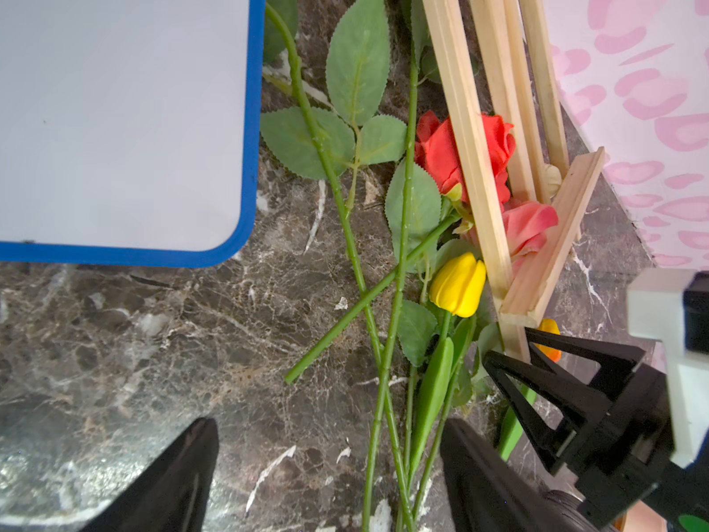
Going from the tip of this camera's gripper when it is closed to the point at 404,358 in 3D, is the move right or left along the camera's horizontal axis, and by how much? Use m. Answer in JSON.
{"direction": "right", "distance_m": 0.047}

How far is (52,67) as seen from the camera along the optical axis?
0.276 ft

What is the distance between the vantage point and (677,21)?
295mm

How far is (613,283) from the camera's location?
489mm

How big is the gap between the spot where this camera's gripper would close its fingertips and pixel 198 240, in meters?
0.078

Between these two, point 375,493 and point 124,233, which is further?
point 375,493

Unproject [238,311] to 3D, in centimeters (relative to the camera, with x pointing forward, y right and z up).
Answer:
(16.2, -6.6, -2.4)

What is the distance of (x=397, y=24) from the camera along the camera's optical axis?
0.700ft

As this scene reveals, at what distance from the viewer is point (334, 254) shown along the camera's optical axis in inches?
7.72

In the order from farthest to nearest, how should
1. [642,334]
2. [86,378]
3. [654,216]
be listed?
[654,216]
[642,334]
[86,378]

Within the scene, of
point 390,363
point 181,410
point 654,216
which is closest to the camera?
point 181,410

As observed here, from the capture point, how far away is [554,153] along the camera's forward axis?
316 mm

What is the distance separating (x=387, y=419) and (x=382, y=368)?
42mm

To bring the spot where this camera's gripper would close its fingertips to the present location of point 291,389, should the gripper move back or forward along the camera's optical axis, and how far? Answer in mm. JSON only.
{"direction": "forward", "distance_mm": 90}

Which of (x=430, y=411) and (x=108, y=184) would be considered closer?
(x=108, y=184)

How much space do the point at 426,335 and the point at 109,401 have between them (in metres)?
0.197

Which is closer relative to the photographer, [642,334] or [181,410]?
[181,410]

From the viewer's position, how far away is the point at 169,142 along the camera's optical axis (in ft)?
0.325

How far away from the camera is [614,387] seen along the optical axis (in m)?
0.228

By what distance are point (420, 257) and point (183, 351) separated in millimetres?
165

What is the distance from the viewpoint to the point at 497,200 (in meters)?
0.206

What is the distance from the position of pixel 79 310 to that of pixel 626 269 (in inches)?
26.87

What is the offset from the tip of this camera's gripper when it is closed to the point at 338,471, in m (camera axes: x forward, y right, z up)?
(0.116, -0.004, -0.087)

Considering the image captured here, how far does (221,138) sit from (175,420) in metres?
0.134

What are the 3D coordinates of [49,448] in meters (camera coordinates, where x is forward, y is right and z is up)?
(0.118, -0.133, -0.075)

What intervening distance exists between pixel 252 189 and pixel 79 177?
55mm

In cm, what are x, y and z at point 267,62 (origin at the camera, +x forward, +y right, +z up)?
(16.0, -4.8, 10.5)
